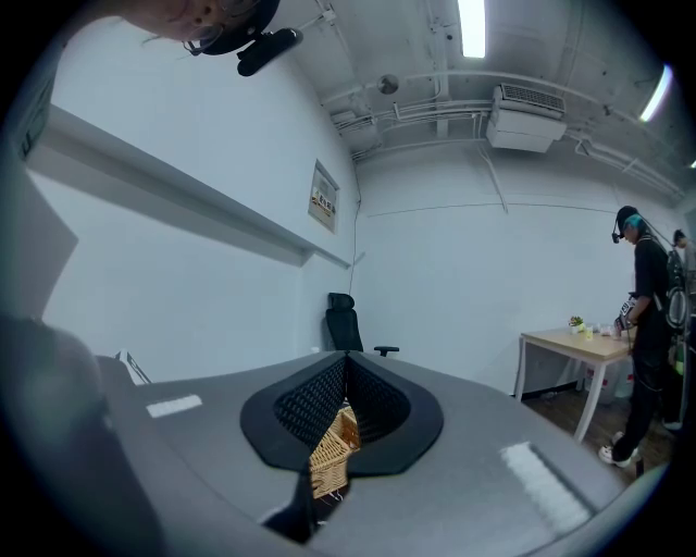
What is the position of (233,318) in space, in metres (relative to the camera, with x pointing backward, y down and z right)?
(-0.729, 0.235, -0.596)

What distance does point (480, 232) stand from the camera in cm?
138.3

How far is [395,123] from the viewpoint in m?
1.468

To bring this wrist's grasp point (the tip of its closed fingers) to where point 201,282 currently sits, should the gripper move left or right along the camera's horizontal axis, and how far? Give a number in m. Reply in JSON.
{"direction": "left", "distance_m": 0.653}

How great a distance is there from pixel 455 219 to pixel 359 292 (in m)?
1.294

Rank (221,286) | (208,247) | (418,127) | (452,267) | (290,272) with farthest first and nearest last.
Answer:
(418,127)
(452,267)
(290,272)
(221,286)
(208,247)

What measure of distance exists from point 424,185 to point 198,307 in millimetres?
2243

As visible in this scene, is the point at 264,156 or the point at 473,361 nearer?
the point at 264,156

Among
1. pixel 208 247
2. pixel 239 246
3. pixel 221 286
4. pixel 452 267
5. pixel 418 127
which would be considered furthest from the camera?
pixel 418 127

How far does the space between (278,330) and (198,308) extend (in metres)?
0.538

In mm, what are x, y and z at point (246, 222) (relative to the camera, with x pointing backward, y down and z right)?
(-810, -281, -573)

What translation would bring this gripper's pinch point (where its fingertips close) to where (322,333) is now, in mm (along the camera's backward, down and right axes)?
(-1193, 450, -211)

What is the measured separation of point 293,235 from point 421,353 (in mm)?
1520

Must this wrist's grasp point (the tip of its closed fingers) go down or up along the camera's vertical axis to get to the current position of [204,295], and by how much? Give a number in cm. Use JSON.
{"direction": "down", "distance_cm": 5.0}

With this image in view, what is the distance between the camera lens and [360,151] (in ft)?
6.108

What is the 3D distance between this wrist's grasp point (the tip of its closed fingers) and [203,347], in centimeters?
85.3

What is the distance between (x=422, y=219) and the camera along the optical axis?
1.644 metres

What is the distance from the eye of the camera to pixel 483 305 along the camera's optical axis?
4.155 ft

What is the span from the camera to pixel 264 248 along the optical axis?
3.084ft

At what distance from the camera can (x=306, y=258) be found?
1.257m

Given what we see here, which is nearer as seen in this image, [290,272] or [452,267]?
[290,272]

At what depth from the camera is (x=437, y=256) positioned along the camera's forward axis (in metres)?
1.523

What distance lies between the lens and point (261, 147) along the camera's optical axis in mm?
694

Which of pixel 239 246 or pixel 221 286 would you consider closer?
pixel 221 286

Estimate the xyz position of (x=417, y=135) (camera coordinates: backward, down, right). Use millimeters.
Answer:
(-1704, -1820, 904)

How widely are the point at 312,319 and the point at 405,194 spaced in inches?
66.06

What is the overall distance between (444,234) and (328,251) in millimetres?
1183
